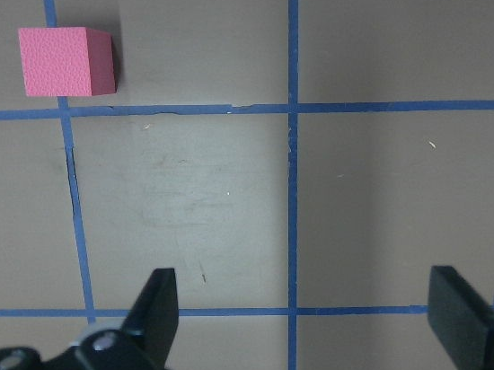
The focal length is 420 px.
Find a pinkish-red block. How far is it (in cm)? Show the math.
Location: (66, 61)
Endpoints: (66, 27), (67, 95)
Apparent size = sqrt((67 - 66)^2 + (95 - 27)^2) = 68 px
Real size: about 5.8 cm
Distance from the camera = focal length * real size / apparent size = 420 * 5.8 / 68 = 35.8 cm
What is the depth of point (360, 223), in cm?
46.8
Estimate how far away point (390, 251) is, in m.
0.48
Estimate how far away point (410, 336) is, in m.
0.50
